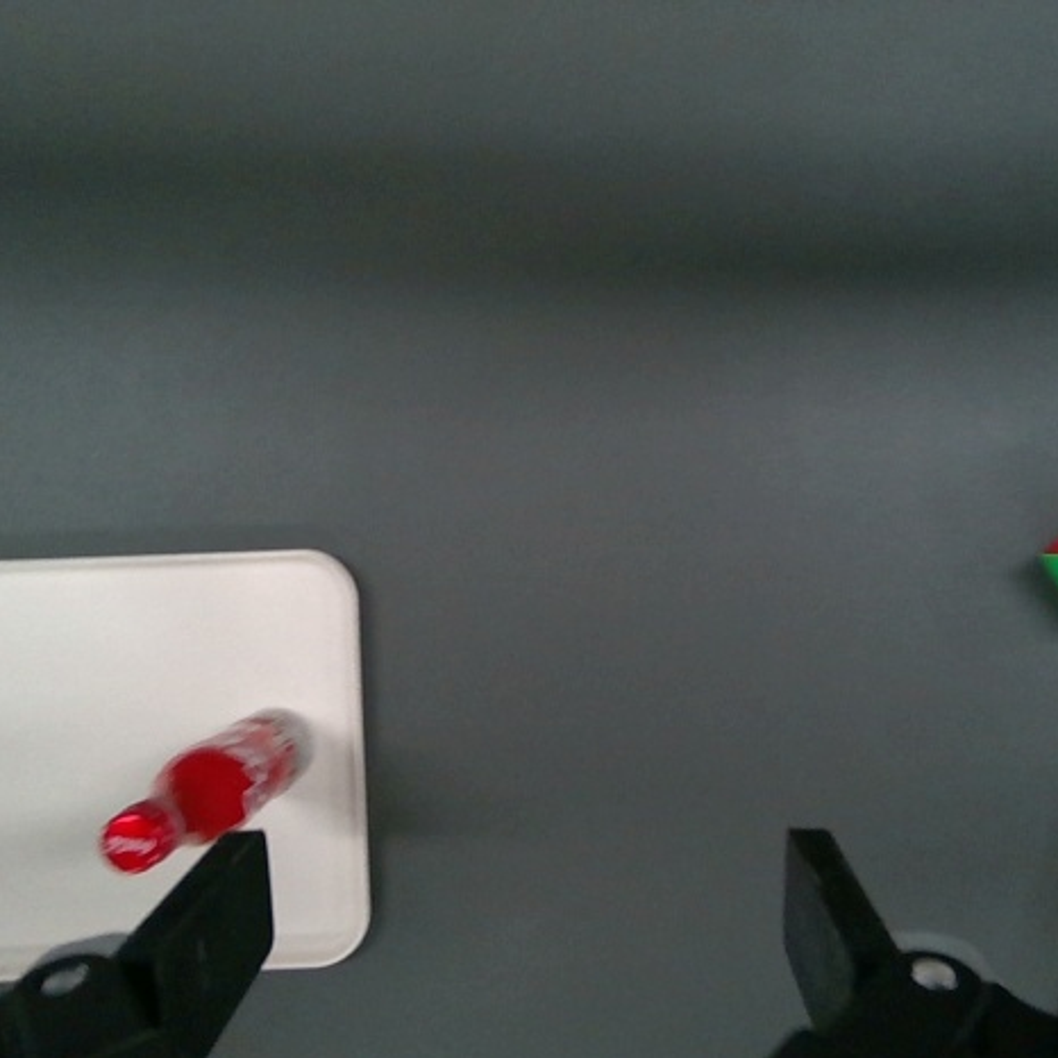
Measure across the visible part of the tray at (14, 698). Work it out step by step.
Physical size ≈ 24.4 cm
Edge pixels: (90, 558), (103, 933)
Size in the image = √((103 - 90)² + (933 - 558)²) = 375 px
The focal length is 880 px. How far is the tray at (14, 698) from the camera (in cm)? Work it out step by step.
Distance from the camera = focal length · physical size / size in the image = 880 · 24.4 / 375 = 57.3 cm
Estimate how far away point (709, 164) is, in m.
0.581
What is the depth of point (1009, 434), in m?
0.583
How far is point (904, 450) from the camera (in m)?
0.581
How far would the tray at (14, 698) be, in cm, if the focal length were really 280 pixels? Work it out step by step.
Distance from the camera = focal length · physical size / size in the image = 280 · 24.4 / 375 = 18.2 cm
